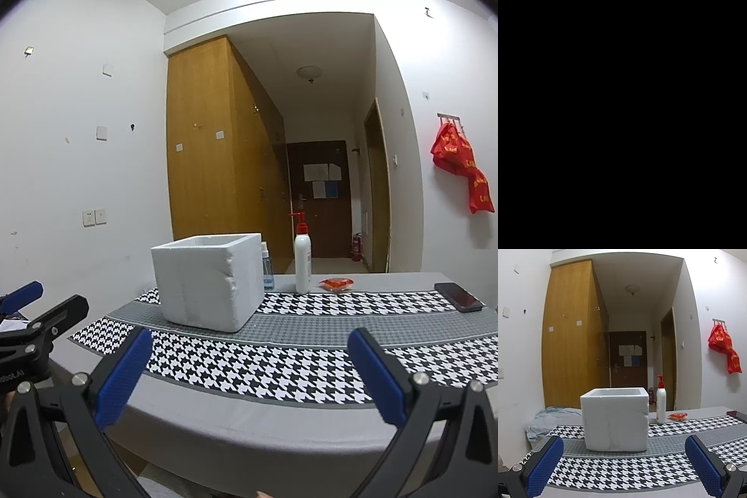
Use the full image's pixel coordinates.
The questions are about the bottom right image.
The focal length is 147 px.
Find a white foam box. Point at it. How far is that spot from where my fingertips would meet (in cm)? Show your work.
Where the fingertips would meet: pixel (623, 431), depth ≈ 13.1 cm
White foam box: pixel (615, 419), depth ≈ 38.1 cm
Ahead = object depth - fingertip depth = 38.1 - 13.1 = 25.0 cm
Right of the fingertips ≈ -2.2 cm
Down from the fingertips ≈ 3.5 cm
Distance = √(ahead² + right² + down²) = √(25.0² + (-2.2)² + 3.5²) = 25.3 cm
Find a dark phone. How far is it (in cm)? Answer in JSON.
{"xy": [740, 416], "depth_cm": 53.7}
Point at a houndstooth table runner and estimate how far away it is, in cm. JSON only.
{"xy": [623, 468], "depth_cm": 32.3}
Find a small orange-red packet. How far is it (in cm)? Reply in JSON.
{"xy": [678, 416], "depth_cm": 62.0}
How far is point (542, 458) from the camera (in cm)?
7.7
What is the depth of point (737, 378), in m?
1.483
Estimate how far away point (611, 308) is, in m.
3.360
